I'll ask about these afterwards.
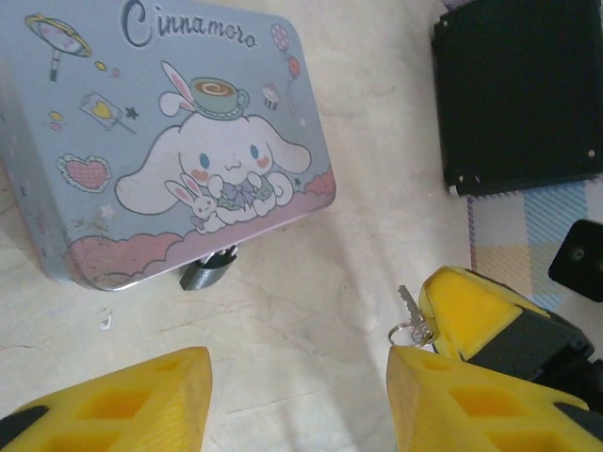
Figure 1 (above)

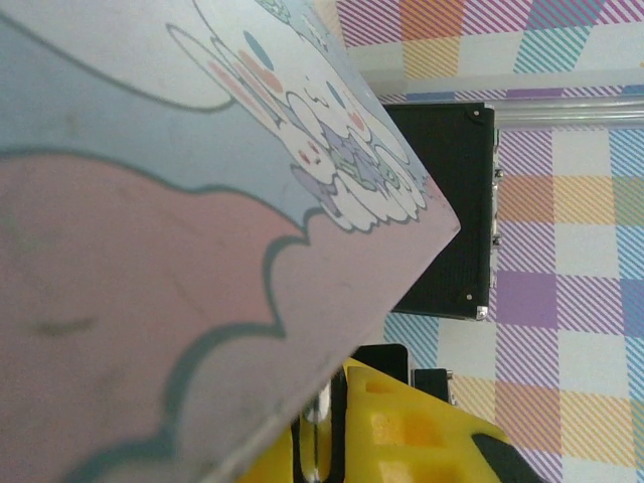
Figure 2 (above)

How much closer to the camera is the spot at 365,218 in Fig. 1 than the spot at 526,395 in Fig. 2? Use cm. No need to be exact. 16 cm
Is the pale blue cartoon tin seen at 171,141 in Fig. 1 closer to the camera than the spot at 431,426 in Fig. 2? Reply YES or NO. NO
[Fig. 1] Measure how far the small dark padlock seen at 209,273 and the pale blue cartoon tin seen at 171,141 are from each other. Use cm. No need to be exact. 10 cm
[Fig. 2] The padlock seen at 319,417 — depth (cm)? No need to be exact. 7 cm
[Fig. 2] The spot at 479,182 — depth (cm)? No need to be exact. 52 cm
